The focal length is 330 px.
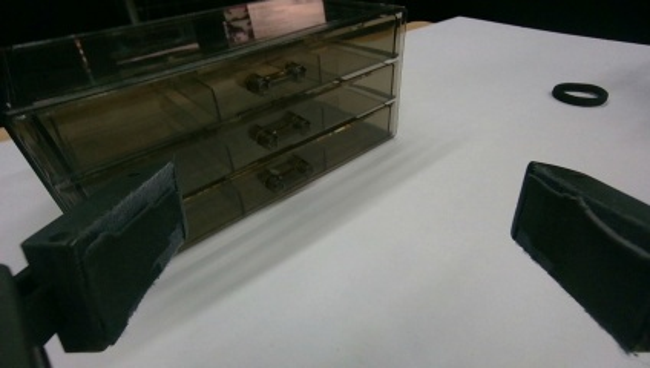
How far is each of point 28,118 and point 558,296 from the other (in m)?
0.249

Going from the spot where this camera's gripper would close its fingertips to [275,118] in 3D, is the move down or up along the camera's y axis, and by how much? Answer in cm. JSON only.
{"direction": "up", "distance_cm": 4.2}

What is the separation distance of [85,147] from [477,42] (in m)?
0.555

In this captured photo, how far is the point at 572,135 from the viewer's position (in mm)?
288

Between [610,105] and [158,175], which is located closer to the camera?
[158,175]

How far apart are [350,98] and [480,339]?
168 mm

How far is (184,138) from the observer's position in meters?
0.173

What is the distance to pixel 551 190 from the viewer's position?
0.072 meters

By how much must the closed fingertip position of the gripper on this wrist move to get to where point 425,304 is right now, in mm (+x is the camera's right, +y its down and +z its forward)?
(40, 58, 55)

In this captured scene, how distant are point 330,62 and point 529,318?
180mm

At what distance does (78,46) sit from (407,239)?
0.253 meters

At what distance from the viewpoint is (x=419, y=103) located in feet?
1.159

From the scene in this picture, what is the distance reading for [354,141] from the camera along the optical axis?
0.867 feet

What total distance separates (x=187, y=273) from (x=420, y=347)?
0.425 ft

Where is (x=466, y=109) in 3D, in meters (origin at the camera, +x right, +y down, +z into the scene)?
(0.144, -0.076, 0.337)

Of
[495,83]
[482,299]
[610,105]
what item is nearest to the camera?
[482,299]

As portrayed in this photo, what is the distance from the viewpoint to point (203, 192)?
19.1 centimetres

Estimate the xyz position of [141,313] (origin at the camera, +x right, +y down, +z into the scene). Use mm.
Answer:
(-94, 66, 169)

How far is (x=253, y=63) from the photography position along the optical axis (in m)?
0.180

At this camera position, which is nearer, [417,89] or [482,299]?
[482,299]

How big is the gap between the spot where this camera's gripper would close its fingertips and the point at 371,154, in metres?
0.172

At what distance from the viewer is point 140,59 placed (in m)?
0.233

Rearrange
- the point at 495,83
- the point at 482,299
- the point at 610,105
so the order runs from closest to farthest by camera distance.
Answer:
the point at 482,299 → the point at 610,105 → the point at 495,83

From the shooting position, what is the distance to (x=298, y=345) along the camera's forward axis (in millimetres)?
153

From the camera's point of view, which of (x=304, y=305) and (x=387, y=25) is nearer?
(x=304, y=305)

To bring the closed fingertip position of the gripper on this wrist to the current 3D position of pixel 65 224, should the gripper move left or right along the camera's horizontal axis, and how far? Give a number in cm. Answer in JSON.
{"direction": "left", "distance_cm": 5.6}

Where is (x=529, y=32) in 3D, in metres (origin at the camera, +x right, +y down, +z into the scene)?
(0.341, -0.253, 0.551)
